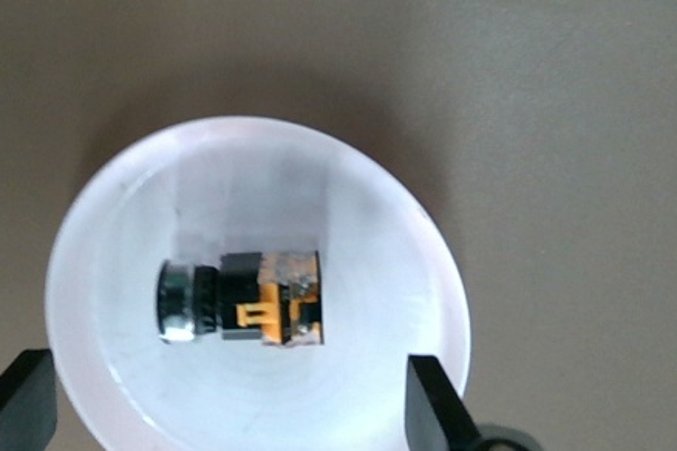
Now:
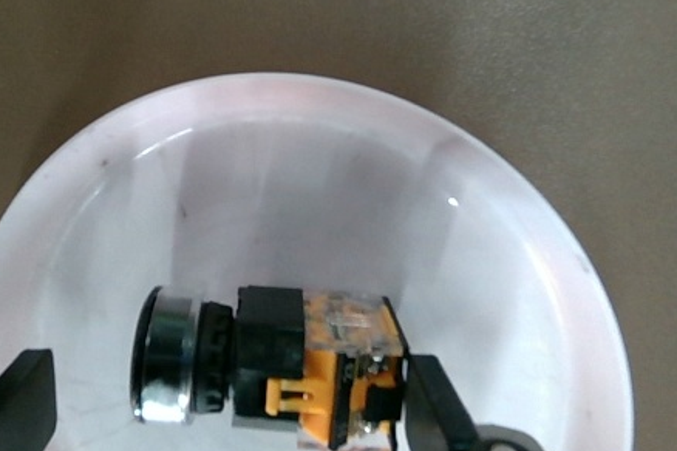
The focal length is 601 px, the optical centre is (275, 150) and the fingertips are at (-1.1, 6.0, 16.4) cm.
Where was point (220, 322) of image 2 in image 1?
[206, 275]
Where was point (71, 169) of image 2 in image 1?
[101, 192]
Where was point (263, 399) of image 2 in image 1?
[235, 317]
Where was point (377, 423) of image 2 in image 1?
[310, 326]
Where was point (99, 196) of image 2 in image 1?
[122, 207]
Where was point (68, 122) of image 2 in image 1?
[98, 157]
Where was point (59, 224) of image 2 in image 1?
[98, 229]
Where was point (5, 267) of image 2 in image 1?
[65, 262]
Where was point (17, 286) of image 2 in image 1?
[75, 272]
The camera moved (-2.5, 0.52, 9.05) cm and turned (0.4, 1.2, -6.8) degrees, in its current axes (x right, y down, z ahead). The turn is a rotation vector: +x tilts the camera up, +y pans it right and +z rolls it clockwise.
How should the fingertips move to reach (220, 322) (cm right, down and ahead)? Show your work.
Same point in image 1: (206, 275)
Lens distortion: small
Corrected for the turn = (206, 275) rotated by (-0.4, -1.2, 6.8) degrees = (178, 270)
Disparity in y = 270 - 322 = -52 px
Pixels from centre = 270 - 150 = 120 px
Depth = (focal length * move down - pixels from centre * move ahead) / disparity = (601 * 0.52 - 120 * 9.05) / (-52) = (312.52 - 1086) / (-52) = -773.48 / (-52) = 14.9 cm
Right of the camera = (x - centre x) * depth / focal length = (220 - 275) * 14.9 / 601 = -1.4 cm
Down from the camera = (y - centre y) * depth / focal length = (322 - 150) * 14.9 / 601 = 4.3 cm
Offset = (right, down, depth) - fingertips = (-1.4, 4.3, 14.9) - (-1.1, 6.0, 16.4) = (-0.3, -1.7, -1.5) cm
Is that point where the fingertips would close? no
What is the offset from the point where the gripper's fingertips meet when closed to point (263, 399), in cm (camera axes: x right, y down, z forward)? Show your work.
Same point in image 1: (235, 317)
Lens distortion: small
Corrected for the turn = (235, 317) rotated by (-0.4, -1.2, 6.8) degrees = (202, 315)
Disparity in y = 315 - 399 = -84 px
Pixels from centre = 315 - 150 = 165 px
Depth = (focal length * move down - pixels from centre * move ahead) / disparity = (601 * 0.52 - 165 * 9.05) / (-84) = (312.52 - 1493.25) / (-84) = -1180.73 / (-84) = 14.1 cm
Right of the camera = (x - centre x) * depth / focal length = (263 - 275) * 14.1 / 601 = -0.3 cm
Down from the camera = (y - centre y) * depth / focal length = (399 - 150) * 14.1 / 601 = 5.8 cm
Offset = (right, down, depth) - fingertips = (-0.3, 5.8, 14.1) - (-1.1, 6.0, 16.4) = (0.8, -0.2, -2.3) cm
Is that point where the fingertips would close? yes
